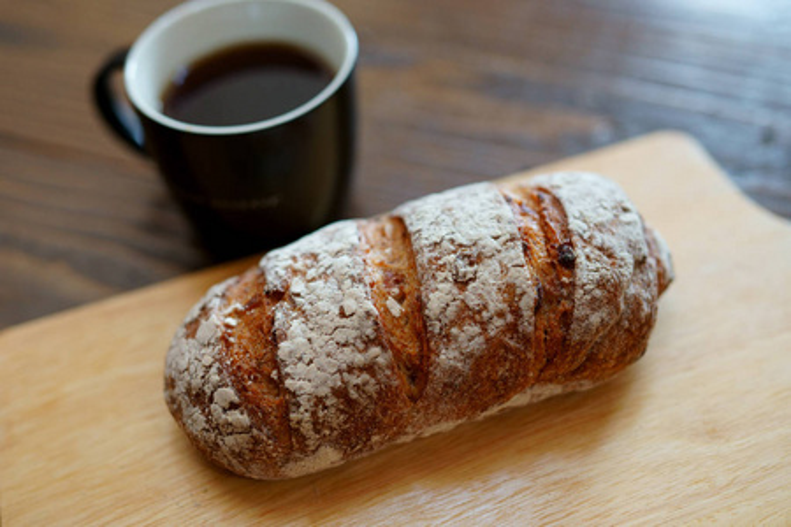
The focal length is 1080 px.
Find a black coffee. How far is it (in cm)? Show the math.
Position in the image: (245, 85)
Edges: (162, 101), (329, 69)
Size in the image = sqrt((329 - 162)^2 + (101 - 69)^2) = 170 px
Physical size: about 6.7 cm
Depth = focal length * physical size / size in the image = 1080 * 6.7 / 170 = 42.6 cm
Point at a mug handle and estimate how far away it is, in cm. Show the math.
Position in the image: (116, 104)
Edges: (104, 62), (136, 151)
Size in the image = sqrt((136 - 104)^2 + (151 - 62)^2) = 95 px
Physical size: about 3.9 cm
Depth = focal length * physical size / size in the image = 1080 * 3.9 / 95 = 44.3 cm
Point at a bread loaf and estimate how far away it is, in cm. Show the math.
Position in the image: (415, 324)
Edges: (169, 404), (661, 243)
Size in the image = sqrt((661 - 169)^2 + (404 - 243)^2) = 518 px
Physical size: about 17.9 cm
Depth = focal length * physical size / size in the image = 1080 * 17.9 / 518 = 37.3 cm
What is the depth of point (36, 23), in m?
0.572
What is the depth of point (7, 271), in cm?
46.8
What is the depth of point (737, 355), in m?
0.400
